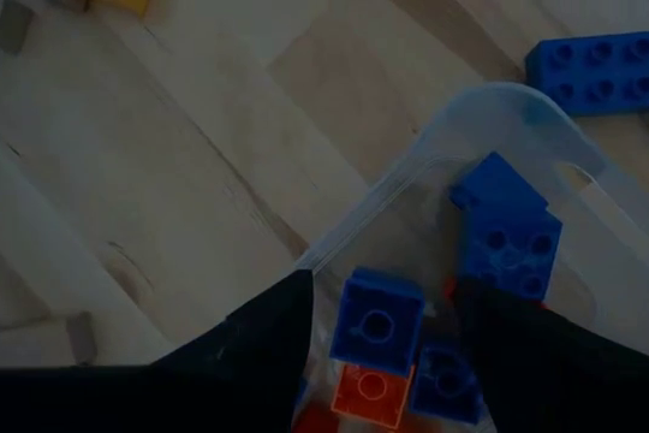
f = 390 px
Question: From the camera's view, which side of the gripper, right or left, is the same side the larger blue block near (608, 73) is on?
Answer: right

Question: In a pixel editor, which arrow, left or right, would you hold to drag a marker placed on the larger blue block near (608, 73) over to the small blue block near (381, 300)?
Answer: left

